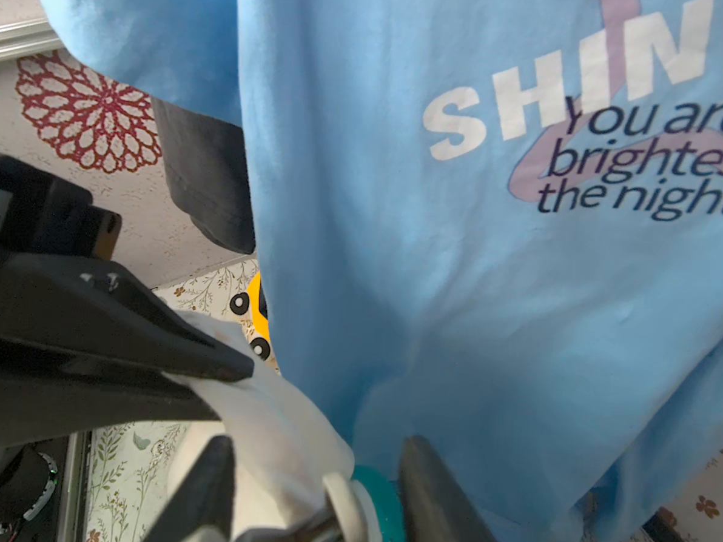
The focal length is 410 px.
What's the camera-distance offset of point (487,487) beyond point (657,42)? ~22.3 cm.
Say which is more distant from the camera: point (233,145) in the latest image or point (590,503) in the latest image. Point (590,503) in the latest image.
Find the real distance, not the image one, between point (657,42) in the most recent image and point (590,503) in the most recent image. ~36.5 cm.
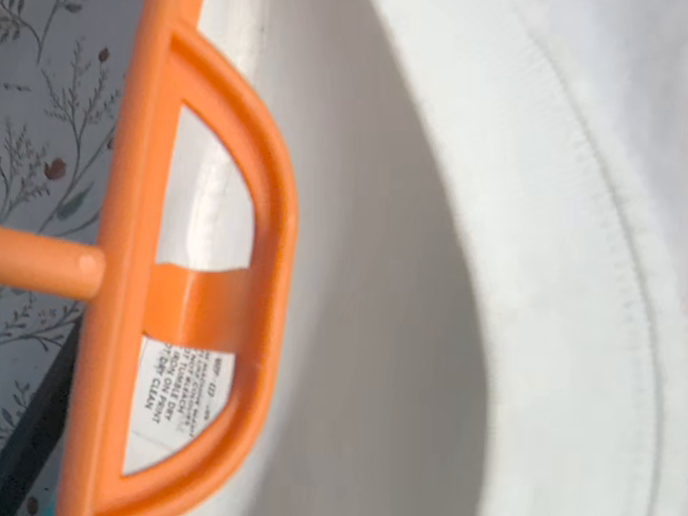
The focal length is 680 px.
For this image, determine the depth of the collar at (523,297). ~10.8 cm.
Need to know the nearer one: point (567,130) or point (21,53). Point (567,130).
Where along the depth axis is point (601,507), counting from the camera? ~10.8 cm.
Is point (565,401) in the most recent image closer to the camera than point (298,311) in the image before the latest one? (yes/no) Yes.
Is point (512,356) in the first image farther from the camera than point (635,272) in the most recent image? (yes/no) Yes.
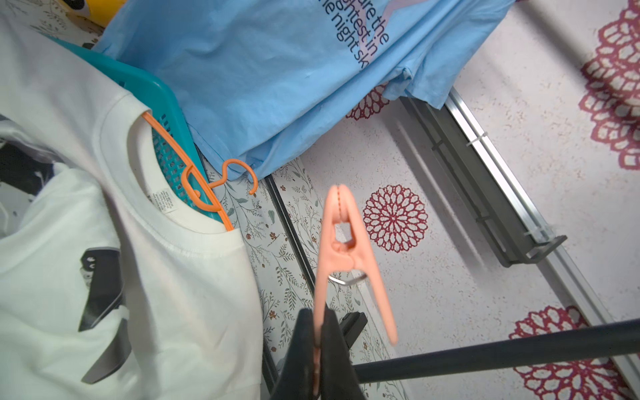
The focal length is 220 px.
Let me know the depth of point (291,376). ~6.1 cm.
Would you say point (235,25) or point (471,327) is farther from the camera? Point (471,327).
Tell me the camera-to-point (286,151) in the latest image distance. ~45.7 cm.
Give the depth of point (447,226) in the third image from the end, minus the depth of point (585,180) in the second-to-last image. 10.8 cm.
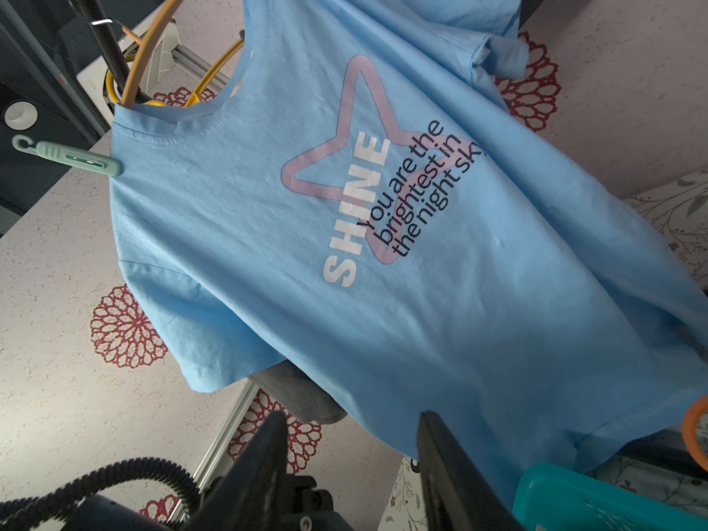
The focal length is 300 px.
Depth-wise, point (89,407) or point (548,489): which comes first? Point (548,489).
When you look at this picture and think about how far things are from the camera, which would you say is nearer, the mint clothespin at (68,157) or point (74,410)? The mint clothespin at (68,157).
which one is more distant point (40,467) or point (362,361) Point (40,467).
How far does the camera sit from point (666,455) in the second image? ~11.1 cm.
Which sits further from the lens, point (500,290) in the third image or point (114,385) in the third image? Point (500,290) in the third image.
